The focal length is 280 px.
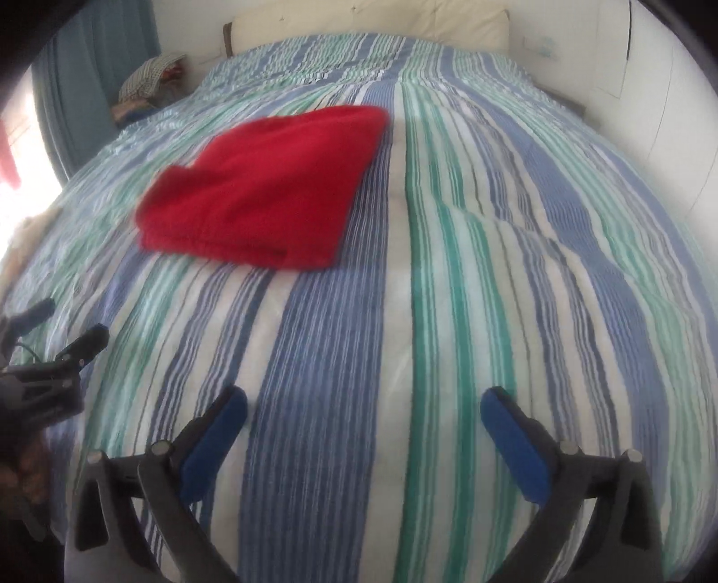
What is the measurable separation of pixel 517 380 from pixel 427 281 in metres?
0.072

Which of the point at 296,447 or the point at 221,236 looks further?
the point at 221,236

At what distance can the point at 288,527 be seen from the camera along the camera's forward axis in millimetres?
84

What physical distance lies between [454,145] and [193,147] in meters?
0.375

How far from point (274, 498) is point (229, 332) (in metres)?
0.088

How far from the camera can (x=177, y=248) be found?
17.0 centimetres

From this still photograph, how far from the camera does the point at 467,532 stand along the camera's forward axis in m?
0.080

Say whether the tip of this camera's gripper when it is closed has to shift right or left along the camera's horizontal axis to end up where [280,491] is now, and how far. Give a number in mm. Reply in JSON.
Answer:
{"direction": "left", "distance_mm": 35}

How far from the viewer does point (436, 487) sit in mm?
93

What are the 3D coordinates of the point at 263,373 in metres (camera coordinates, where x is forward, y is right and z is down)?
(0.125, -0.048, 0.031)

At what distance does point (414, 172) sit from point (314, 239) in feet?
0.404

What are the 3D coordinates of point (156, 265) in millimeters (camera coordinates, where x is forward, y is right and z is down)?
(172, -162, -34)

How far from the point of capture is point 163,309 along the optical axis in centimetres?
14.7

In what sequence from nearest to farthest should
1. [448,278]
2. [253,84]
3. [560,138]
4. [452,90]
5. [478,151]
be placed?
[448,278] < [478,151] < [560,138] < [452,90] < [253,84]

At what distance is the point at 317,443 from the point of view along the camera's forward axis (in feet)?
0.347

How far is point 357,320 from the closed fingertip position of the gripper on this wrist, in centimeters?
3.2

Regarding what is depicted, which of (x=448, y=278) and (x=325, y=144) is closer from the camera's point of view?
(x=448, y=278)

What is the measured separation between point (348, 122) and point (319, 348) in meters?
0.211

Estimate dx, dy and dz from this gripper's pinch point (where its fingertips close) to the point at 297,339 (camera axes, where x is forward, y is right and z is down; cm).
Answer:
(0.5, -3.3, -2.1)

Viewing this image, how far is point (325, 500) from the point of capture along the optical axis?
92 millimetres

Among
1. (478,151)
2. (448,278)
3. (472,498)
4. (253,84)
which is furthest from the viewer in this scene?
(253,84)

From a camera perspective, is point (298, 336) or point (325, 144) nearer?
point (298, 336)

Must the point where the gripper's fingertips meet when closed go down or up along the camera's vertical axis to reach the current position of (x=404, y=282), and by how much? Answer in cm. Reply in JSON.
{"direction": "up", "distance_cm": 5.1}

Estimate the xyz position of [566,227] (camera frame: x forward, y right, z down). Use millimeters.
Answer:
(181, 175, -69)

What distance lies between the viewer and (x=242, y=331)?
0.451ft

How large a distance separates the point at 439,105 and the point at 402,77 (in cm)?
49.5

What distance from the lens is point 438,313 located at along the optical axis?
0.457ft
